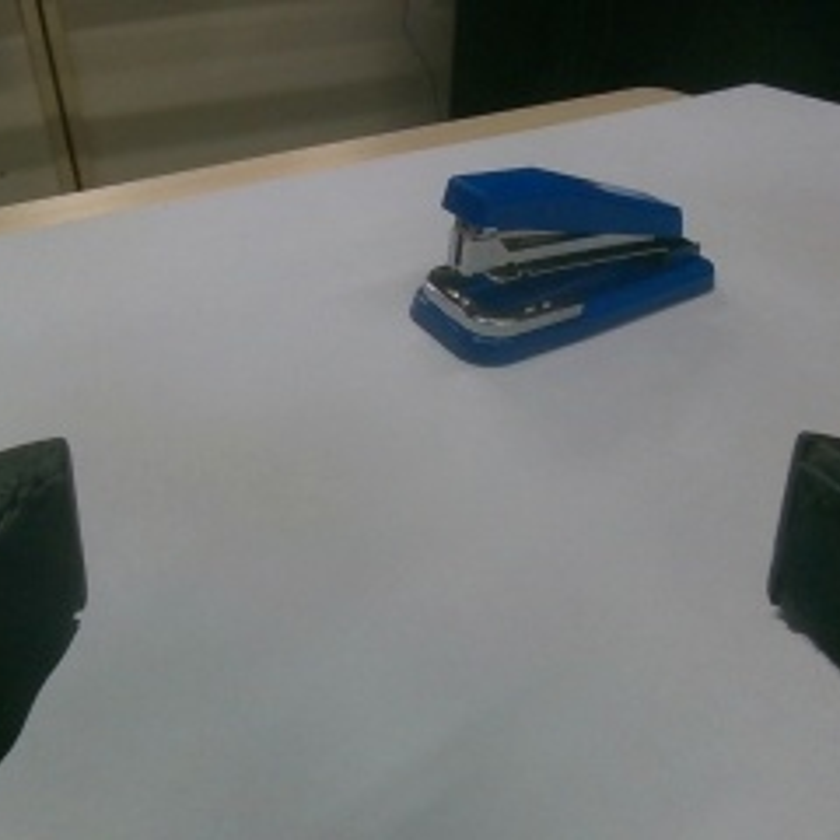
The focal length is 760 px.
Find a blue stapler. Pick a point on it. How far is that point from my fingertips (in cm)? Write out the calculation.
Where the fingertips would meet: pixel (415, 471), depth ~ 11.4 cm
Blue stapler: pixel (575, 257), depth ~ 30.4 cm
Ahead = object depth - fingertip depth = 30.4 - 11.4 = 19.0 cm
Right of the fingertips ~ 8.0 cm
Down from the fingertips ~ -7.3 cm
Distance = sqrt(ahead**2 + right**2 + down**2) = sqrt(19.0**2 + 8.0**2 + (-7.3)**2) = 21.9 cm
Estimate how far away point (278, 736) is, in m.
0.170
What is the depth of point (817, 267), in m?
0.352
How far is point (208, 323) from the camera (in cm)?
31.2
